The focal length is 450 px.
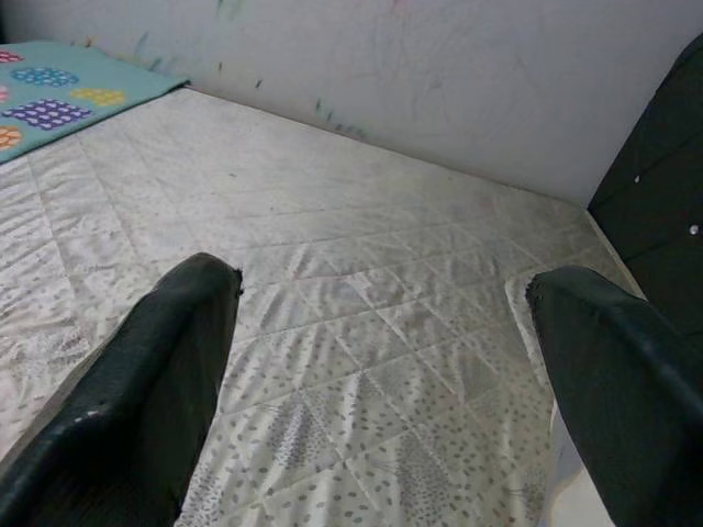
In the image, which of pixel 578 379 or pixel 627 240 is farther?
pixel 627 240

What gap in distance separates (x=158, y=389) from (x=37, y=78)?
1325 mm

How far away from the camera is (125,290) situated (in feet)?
2.004

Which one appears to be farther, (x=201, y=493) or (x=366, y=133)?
(x=366, y=133)

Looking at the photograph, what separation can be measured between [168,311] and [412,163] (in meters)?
1.246

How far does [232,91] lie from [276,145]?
32.4 centimetres

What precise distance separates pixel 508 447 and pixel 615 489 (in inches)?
21.55

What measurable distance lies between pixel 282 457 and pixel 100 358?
45.6cm

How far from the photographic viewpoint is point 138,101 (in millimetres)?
1129

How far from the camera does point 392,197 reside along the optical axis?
1.059m

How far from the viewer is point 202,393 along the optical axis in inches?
3.10

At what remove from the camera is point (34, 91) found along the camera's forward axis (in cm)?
102.3

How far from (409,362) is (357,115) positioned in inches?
34.26

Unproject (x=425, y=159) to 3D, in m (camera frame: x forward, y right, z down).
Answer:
(1.319, 0.213, -0.289)

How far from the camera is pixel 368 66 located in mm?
1232

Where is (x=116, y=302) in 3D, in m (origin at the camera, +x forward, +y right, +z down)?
(0.591, -0.307, 0.057)

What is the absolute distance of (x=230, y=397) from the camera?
0.515m

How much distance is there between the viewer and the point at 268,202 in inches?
35.31

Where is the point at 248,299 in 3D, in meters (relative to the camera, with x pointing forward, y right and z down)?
(0.656, -0.150, 0.058)

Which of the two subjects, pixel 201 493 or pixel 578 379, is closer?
pixel 578 379

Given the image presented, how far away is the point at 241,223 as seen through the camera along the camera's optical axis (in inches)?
31.91

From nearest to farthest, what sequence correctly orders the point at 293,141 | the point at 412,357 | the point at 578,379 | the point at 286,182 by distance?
the point at 578,379 → the point at 412,357 → the point at 286,182 → the point at 293,141

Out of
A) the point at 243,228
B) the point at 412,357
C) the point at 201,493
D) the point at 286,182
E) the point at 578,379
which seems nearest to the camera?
the point at 578,379
